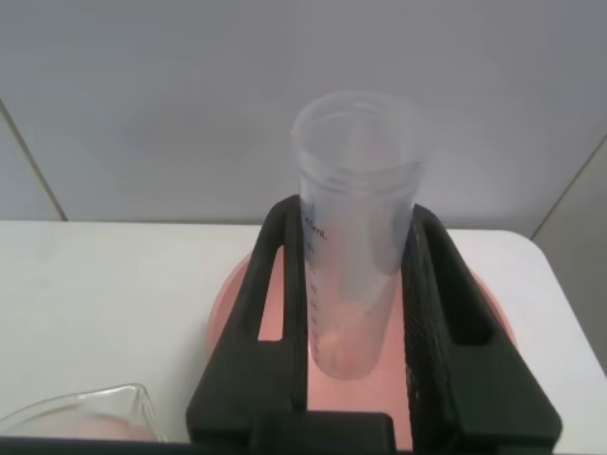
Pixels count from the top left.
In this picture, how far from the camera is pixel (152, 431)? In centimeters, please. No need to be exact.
Pixel (152, 431) sits about 23 centimeters away.
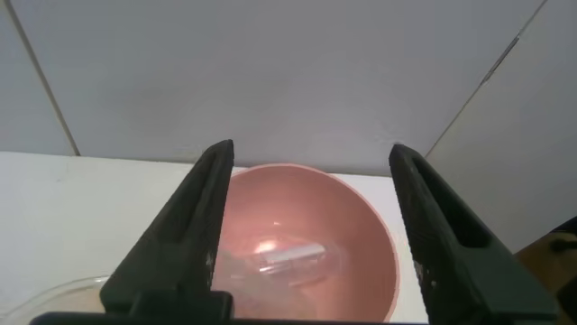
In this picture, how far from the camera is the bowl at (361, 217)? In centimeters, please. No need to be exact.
The bowl at (361, 217) sits about 24 centimeters away.
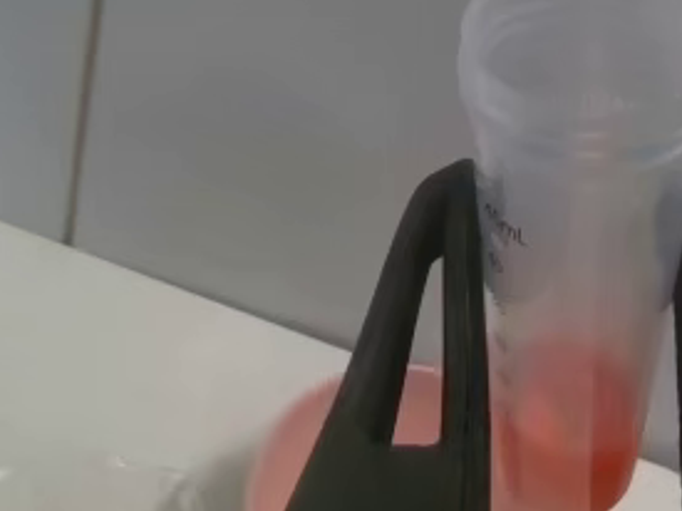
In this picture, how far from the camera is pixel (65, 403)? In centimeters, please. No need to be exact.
Pixel (65, 403) sits about 39 centimeters away.
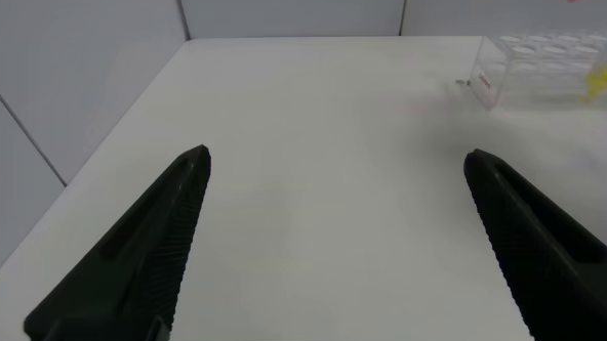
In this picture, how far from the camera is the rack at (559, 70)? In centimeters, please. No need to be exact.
The rack at (559, 70) sits about 39 centimeters away.
